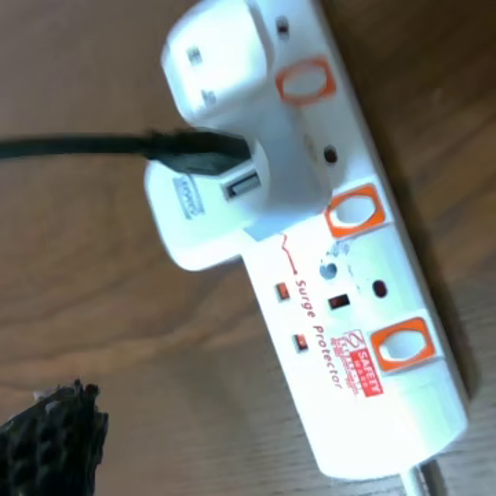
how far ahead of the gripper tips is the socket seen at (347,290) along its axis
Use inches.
3.1 inches

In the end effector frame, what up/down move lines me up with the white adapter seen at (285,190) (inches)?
Up by 1.1 inches

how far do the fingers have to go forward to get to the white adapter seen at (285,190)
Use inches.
2.7 inches

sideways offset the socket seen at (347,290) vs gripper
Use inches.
Right by 0.7 inches

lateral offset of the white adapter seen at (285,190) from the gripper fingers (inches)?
Left by 0.2 inches

